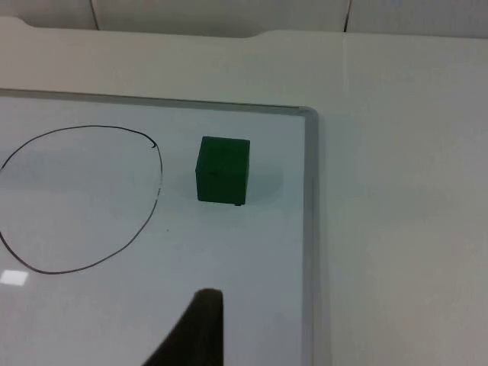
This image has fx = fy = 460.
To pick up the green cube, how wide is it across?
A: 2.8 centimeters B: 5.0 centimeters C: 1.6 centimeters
B: 5.0 centimeters
